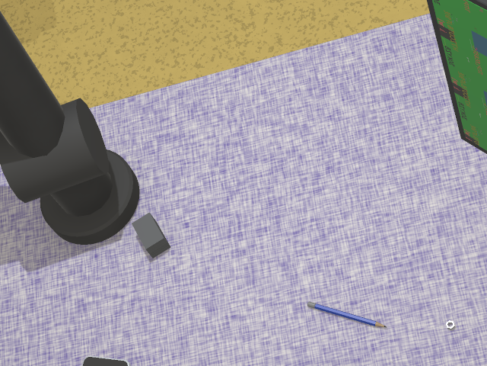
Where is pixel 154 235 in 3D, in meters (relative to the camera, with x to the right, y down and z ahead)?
(-0.123, 0.073, 1.701)

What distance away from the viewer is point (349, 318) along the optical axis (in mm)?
1589

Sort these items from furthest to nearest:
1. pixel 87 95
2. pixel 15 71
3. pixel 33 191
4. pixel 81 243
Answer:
pixel 87 95 > pixel 81 243 > pixel 33 191 > pixel 15 71

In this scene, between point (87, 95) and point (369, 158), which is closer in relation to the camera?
point (369, 158)

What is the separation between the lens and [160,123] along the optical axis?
1828 mm

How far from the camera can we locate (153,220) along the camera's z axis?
5.624 ft

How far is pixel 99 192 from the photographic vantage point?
1.723 meters

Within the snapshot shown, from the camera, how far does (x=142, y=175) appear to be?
5.880 ft

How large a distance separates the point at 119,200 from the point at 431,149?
442 millimetres

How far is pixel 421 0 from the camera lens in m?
2.943

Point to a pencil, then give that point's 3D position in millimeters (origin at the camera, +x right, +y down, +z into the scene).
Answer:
(345, 314), at (132, 170, 1591)

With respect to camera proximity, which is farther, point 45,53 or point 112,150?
point 45,53

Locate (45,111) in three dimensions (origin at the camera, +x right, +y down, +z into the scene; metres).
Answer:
(-0.255, -0.091, 1.577)

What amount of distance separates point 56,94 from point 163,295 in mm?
1525

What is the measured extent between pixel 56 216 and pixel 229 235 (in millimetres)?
255

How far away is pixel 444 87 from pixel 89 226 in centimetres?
53.6

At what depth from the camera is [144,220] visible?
1718mm

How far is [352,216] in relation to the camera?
5.461 ft
